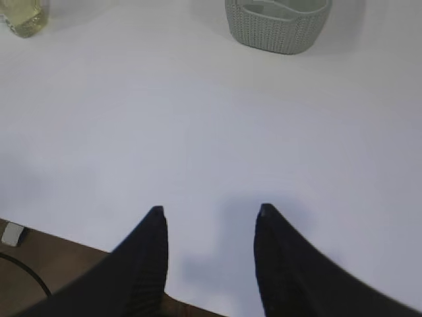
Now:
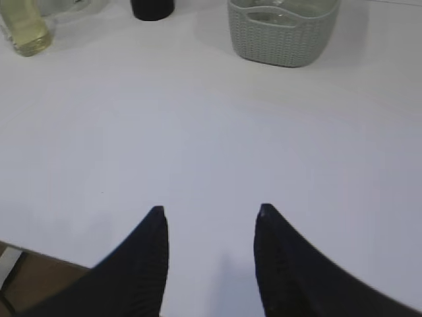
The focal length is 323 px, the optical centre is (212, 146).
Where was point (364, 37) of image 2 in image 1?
[360, 21]
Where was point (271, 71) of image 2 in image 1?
[266, 59]
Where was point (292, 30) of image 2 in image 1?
[288, 23]
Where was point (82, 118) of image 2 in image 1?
[85, 107]
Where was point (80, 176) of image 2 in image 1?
[87, 166]
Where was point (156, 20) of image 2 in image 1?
out of view
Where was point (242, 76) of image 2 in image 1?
[238, 64]
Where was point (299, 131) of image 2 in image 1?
[290, 124]
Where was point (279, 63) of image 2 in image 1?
[275, 51]
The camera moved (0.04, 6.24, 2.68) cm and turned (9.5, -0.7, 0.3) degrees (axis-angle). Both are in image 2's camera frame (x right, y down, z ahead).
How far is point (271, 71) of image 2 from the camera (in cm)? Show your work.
In image 1: (266, 59)
Lens distortion: small
Corrected for the turn = (266, 59) rotated by (-9.5, 0.7, -0.3) degrees = (268, 114)
Shift in y = 114 - 71 = 43 px
Pixels from centre = 114 - 146 = -32 px
Depth = (focal length * move down - pixels from centre * move ahead) / shift = (323 * 6.24 - (-32) * 2.68) / 43 = (2015.52 - (-85.76)) / 43 = 2101.28 / 43 = 48.9 cm
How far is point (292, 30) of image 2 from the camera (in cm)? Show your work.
In image 1: (288, 23)
Lens distortion: small
Corrected for the turn = (288, 23) rotated by (-9.5, 0.7, -0.3) degrees = (288, 81)
Shift in y = 81 - 30 = 51 px
Pixels from centre = 81 - 146 = -65 px
Depth = (focal length * move down - pixels from centre * move ahead) / shift = (323 * 6.24 - (-65) * 2.68) / 51 = (2015.52 - (-174.2)) / 51 = 2189.72 / 51 = 42.9 cm
